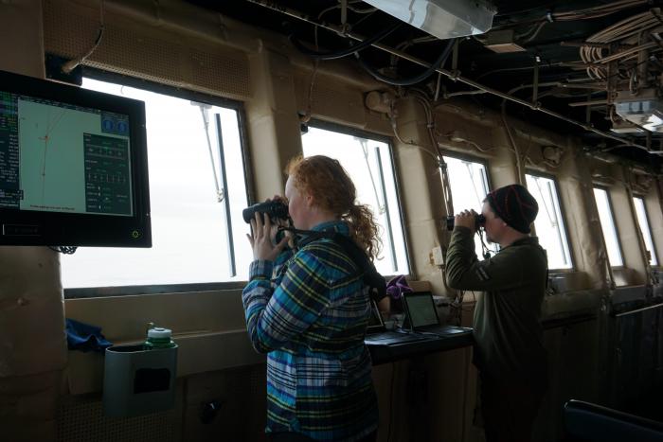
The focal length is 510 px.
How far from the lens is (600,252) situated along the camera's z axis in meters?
4.63

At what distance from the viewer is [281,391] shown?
1.30 metres

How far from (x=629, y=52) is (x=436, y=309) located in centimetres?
166

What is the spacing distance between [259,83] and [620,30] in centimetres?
183

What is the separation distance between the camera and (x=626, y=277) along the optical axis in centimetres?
554

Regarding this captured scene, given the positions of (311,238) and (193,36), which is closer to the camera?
(311,238)

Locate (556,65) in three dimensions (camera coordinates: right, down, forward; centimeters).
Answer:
(148, -102, 331)

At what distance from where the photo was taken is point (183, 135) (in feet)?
7.51

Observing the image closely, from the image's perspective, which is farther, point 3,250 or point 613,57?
point 613,57

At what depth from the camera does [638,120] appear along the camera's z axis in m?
2.98

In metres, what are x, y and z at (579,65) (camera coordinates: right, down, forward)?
(1.50, -0.94, 3.06)

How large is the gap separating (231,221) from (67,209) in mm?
1139

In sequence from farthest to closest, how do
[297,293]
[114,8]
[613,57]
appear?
[613,57] → [114,8] → [297,293]

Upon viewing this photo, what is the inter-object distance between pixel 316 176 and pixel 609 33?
2.05 m

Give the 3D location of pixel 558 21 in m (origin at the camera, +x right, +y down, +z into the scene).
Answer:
(1.19, -1.05, 2.65)

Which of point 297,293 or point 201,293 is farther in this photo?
point 201,293

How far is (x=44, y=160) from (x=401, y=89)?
7.52 feet

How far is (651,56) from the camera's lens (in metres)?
2.82

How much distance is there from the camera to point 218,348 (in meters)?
1.88

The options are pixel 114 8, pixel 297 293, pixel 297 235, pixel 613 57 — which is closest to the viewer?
pixel 297 293

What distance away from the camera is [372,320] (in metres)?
2.42

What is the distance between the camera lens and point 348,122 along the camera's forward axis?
9.58 ft

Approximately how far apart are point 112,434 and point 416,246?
6.80 ft
